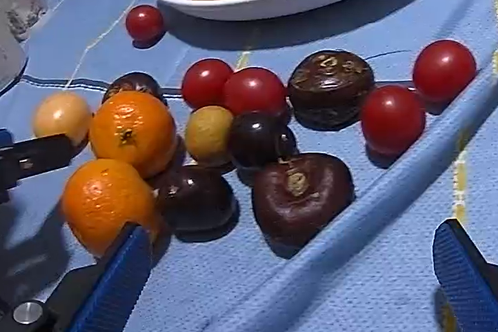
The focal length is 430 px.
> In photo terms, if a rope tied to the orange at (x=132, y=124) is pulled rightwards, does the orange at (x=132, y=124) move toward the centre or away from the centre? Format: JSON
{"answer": "toward the centre"}
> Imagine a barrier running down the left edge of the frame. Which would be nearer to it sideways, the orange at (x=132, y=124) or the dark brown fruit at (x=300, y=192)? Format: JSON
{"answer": "the orange"}
